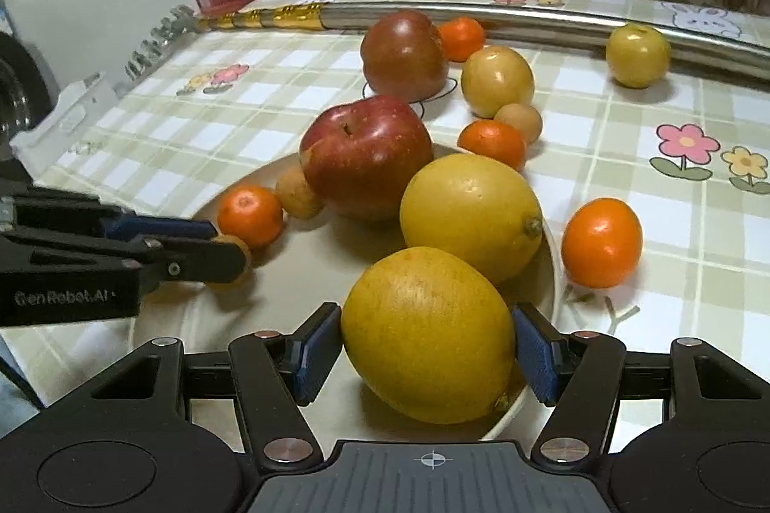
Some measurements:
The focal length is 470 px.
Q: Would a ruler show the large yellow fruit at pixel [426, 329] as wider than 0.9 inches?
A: Yes
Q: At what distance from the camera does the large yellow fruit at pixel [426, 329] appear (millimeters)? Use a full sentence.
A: The distance between the lens and the large yellow fruit at pixel [426, 329] is 122 millimeters.
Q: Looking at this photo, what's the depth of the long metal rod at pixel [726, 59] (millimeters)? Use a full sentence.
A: Seen from the camera, the long metal rod at pixel [726, 59] lies at a depth of 287 millimeters.
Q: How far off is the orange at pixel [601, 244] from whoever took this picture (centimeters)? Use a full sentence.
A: The orange at pixel [601, 244] lies at roughly 18.4 centimeters from the camera.
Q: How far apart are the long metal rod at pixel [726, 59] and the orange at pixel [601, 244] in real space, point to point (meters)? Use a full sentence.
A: In the real scene, the long metal rod at pixel [726, 59] and the orange at pixel [601, 244] are separated by 0.220 meters, point to point.
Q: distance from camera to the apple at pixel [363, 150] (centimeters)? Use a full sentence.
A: The apple at pixel [363, 150] is at a depth of 20.4 centimeters.
